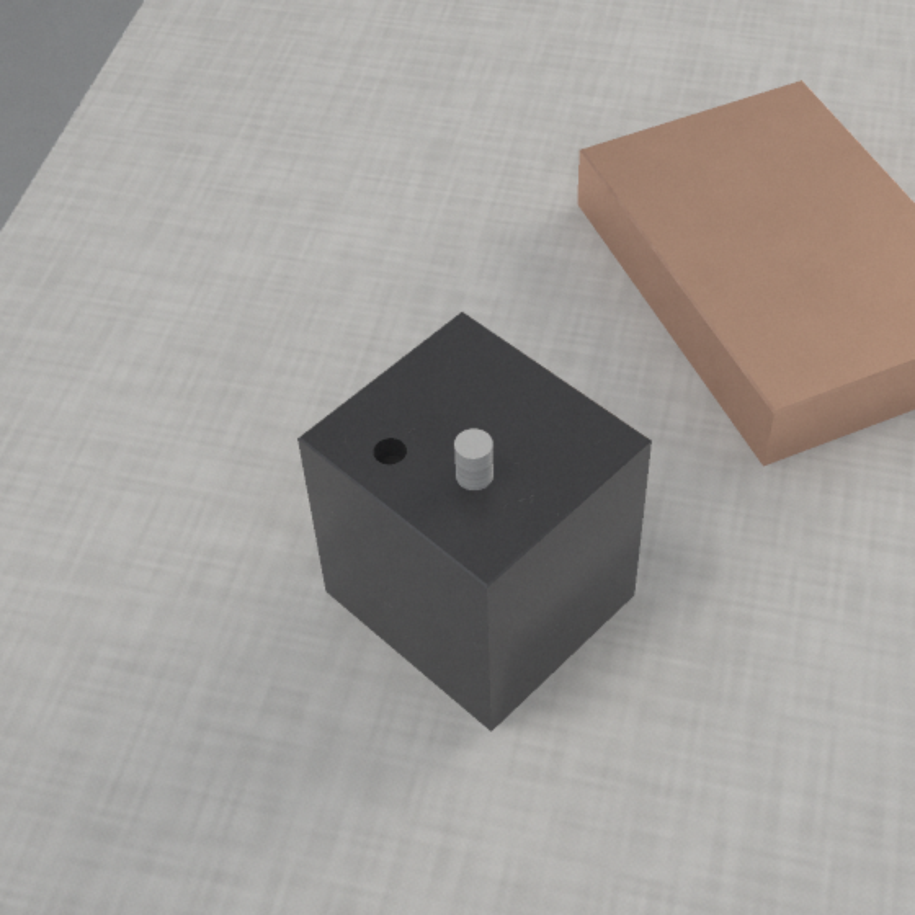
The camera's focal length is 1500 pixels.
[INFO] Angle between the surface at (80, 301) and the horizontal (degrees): 0
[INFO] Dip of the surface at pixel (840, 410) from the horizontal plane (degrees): 90
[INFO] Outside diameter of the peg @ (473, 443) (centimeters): 0.9
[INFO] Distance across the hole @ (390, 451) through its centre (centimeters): 0.8
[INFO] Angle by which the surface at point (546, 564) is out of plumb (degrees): 0
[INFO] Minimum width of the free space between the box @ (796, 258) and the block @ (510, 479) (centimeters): 5.9
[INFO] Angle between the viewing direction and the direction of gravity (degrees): 38
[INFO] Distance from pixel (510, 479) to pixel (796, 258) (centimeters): 15.1
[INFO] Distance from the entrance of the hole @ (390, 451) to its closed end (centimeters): 0.7
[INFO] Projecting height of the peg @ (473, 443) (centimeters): 1.2
